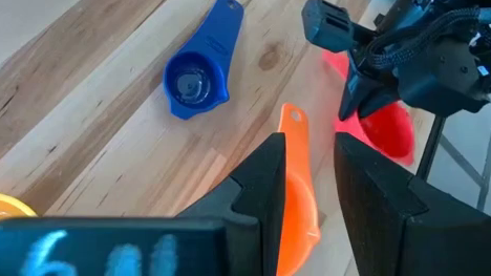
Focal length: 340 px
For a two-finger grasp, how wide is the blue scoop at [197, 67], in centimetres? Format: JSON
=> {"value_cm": 4.6}
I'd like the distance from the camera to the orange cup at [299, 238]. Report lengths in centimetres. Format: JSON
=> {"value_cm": 27.1}
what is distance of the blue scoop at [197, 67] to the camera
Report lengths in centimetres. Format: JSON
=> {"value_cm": 29.7}
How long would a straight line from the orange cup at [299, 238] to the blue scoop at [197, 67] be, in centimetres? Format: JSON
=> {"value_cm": 16.6}
